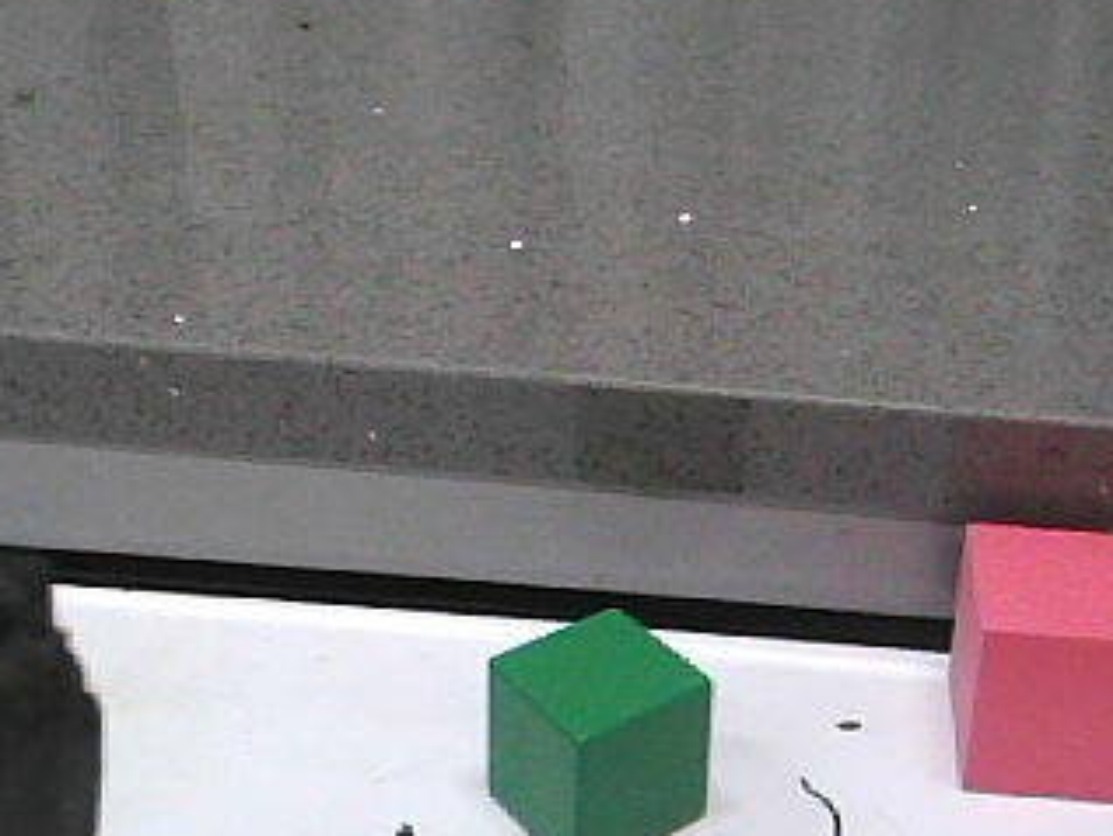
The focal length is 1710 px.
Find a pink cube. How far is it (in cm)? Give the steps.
Position in the image: (1069, 631)
Edge pixels: (1055, 797), (1077, 532)
Size in the image = sqrt((1077 - 1055)^2 + (797 - 532)^2) = 266 px
Actual size ≈ 8.2 cm
Distance from the camera = focal length * actual size / size in the image = 1710 * 8.2 / 266 = 52.7 cm
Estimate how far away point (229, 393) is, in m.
0.57
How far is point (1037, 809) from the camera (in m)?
0.52
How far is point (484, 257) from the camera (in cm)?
64.9
